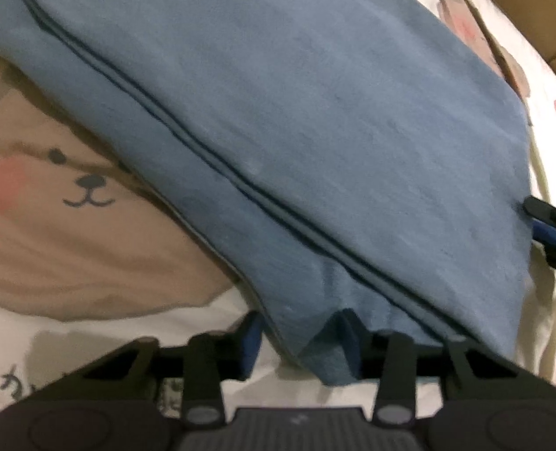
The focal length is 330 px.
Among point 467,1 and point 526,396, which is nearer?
point 526,396

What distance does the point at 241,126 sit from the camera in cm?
15.4

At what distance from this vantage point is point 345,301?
0.532ft

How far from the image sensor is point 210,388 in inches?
2.70

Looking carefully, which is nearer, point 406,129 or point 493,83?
point 406,129

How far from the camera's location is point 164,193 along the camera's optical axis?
5.94 inches

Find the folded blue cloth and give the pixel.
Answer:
(284, 108)

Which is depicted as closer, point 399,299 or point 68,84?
point 68,84

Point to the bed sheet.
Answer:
[82, 217]

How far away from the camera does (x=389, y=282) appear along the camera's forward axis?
0.547ft

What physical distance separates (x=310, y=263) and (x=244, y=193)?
0.047 meters

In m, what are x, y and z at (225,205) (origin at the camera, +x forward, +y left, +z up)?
(0.155, 0.025, 0.009)

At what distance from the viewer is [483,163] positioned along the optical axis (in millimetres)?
222

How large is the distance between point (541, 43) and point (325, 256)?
0.594m

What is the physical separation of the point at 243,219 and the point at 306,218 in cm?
3.0

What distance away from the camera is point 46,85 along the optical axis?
12.7 cm

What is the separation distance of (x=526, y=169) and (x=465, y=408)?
282 mm

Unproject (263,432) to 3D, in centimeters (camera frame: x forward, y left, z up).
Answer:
(5.2, 0.3, -3.8)

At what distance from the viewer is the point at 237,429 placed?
0.053 metres
